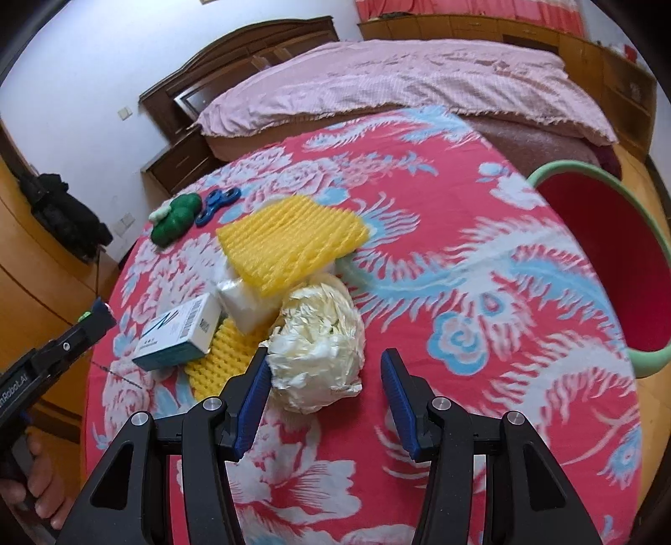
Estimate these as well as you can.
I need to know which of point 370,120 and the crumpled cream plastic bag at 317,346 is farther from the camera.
point 370,120
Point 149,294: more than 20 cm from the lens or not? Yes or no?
Yes
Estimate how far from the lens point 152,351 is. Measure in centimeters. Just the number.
16.0
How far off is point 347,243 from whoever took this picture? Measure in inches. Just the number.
5.6
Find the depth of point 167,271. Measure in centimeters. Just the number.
27.1
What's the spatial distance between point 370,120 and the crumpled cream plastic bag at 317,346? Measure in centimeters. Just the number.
34.3
